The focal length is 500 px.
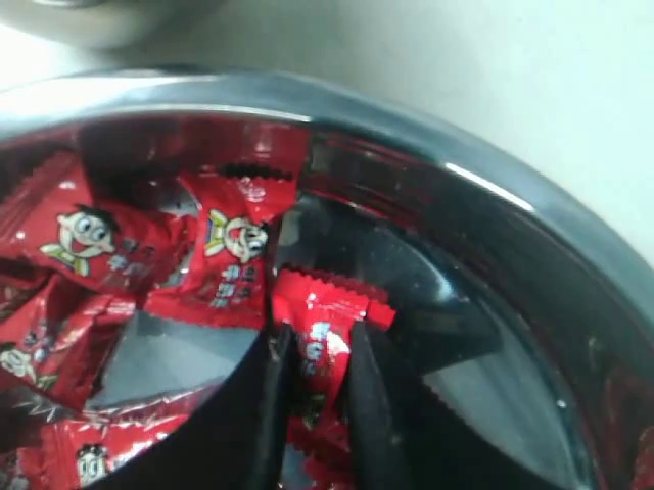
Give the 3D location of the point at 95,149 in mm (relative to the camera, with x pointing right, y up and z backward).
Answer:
(-48, 16, -106)

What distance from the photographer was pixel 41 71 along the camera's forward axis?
0.125m

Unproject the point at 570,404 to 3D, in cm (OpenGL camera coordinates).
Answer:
(6.1, -4.4, -12.6)

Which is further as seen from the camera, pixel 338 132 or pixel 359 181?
pixel 359 181

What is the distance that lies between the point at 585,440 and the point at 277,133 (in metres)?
0.107

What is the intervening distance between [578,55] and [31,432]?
0.549 ft

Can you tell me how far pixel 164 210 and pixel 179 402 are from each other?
50mm

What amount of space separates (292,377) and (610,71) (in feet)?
0.348

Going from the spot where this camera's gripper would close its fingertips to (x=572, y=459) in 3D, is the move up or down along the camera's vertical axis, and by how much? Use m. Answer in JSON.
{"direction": "down", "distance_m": 0.028}

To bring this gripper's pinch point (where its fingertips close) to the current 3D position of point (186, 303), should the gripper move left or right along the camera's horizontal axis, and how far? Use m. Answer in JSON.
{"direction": "left", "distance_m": 0.032}

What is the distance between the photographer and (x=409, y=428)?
0.243ft

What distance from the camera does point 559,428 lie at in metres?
0.130

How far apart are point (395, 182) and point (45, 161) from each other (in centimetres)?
7.3

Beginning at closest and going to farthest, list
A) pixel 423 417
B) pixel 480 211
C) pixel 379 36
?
pixel 423 417
pixel 480 211
pixel 379 36

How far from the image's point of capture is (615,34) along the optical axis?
125 mm

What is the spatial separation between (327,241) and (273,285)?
17mm

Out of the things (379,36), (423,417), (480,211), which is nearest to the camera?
(423,417)

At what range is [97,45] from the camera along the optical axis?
0.114 metres

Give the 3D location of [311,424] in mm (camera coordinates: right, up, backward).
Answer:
(-3, -44, -111)

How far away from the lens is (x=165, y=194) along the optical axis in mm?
124

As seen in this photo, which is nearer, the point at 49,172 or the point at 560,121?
the point at 49,172

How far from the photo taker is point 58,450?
125 mm

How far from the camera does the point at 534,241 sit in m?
0.094

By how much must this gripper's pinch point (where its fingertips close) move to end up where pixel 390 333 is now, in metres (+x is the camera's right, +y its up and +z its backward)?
(0.017, 0.004, -0.009)

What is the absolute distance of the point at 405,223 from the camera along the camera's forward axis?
0.122 meters

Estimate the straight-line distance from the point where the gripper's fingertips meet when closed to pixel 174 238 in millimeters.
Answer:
46
